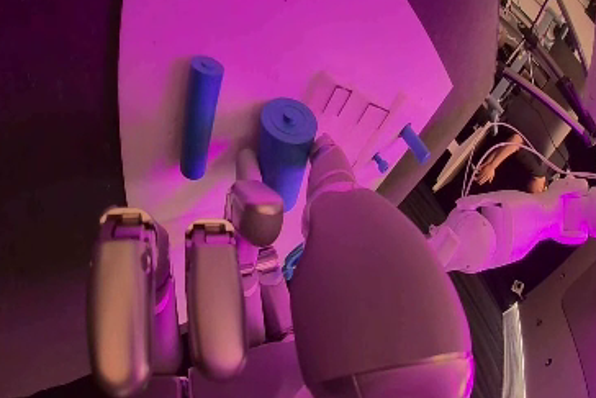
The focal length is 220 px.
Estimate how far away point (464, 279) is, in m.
1.877
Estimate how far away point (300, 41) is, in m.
0.103
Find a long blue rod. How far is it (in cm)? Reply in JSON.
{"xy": [202, 113], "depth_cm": 8.4}
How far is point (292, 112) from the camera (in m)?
0.115
